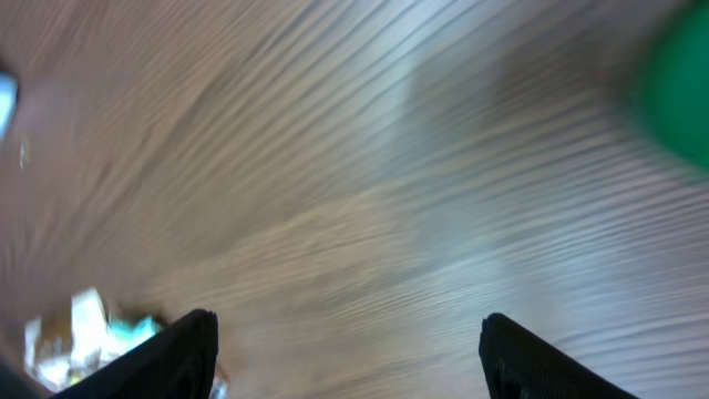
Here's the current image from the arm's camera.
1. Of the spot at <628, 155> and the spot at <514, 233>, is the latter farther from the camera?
Yes.
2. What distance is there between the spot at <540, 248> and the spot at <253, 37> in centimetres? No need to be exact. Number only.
23
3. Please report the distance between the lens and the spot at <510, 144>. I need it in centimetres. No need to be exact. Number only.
21
